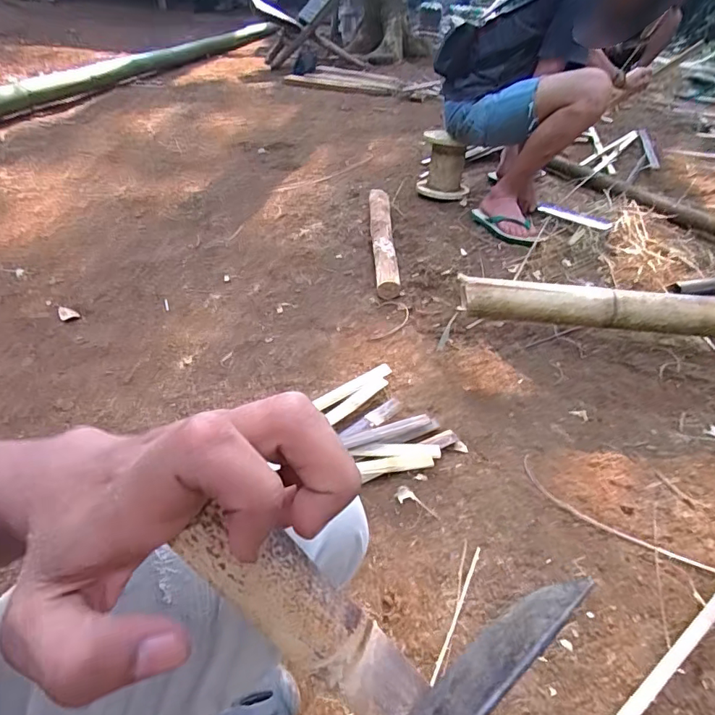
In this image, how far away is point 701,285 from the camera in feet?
4.374

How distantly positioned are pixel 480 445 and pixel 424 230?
2.927 ft

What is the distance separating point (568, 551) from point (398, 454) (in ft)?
0.999

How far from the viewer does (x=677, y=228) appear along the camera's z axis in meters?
1.600

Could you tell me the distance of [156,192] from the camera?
1.795 m

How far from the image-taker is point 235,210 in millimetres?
1752

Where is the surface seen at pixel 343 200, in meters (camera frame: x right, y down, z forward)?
(-0.051, -0.570, 1.811)

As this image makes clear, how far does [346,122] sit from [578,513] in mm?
2456

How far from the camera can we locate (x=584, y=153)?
7.467 feet

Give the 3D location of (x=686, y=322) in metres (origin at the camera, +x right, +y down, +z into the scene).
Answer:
(0.669, -0.071, 1.014)

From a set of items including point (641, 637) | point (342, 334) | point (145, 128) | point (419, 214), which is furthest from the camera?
point (145, 128)

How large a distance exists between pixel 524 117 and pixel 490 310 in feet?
2.461

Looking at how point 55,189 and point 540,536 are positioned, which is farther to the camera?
point 55,189

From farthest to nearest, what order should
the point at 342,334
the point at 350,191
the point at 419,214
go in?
the point at 350,191
the point at 419,214
the point at 342,334

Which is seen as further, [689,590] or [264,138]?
[264,138]

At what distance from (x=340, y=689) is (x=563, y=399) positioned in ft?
3.093

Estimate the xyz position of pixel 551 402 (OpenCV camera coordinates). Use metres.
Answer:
(0.400, 0.092, 1.026)

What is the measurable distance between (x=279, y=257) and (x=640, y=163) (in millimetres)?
1593

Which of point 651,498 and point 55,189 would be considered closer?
point 651,498

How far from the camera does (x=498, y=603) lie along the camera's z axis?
69.0cm

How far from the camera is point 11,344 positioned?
1.090 m

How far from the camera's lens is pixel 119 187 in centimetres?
181.9

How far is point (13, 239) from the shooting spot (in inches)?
55.84
